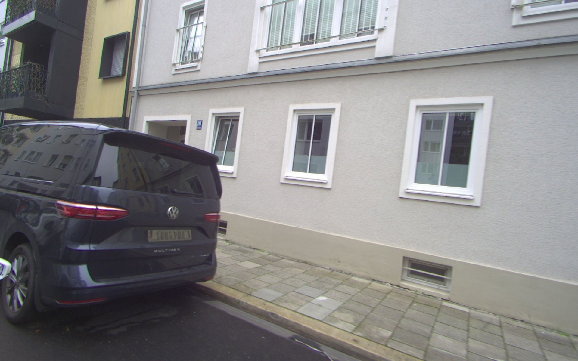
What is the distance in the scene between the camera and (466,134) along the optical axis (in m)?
8.33

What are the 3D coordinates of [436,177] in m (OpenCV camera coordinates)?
(2.40, -0.18, 4.86)

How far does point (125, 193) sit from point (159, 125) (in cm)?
730

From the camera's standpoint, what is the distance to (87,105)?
1081 cm

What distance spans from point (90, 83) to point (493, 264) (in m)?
13.0

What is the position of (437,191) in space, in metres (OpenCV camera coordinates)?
(2.36, 0.04, 4.77)

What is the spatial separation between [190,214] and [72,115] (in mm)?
11092

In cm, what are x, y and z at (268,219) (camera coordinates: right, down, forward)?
(-48, 64, 638)

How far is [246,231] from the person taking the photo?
6.63m

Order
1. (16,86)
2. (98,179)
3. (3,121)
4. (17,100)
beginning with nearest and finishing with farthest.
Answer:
1. (98,179)
2. (17,100)
3. (16,86)
4. (3,121)

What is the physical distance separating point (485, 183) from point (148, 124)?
863cm

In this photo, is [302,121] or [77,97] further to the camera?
[77,97]

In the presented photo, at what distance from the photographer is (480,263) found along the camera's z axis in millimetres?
4374

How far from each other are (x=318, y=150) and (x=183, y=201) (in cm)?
758

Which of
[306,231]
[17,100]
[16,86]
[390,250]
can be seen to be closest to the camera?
[390,250]

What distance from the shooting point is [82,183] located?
2.43 meters

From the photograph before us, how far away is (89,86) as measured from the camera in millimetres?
10814

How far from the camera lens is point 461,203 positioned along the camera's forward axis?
14.9ft

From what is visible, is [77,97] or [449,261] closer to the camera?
[449,261]

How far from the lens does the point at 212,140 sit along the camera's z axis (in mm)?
7527

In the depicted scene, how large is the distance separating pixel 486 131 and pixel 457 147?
485cm

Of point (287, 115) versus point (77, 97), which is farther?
point (77, 97)

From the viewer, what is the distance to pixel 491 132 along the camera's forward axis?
14.4 ft
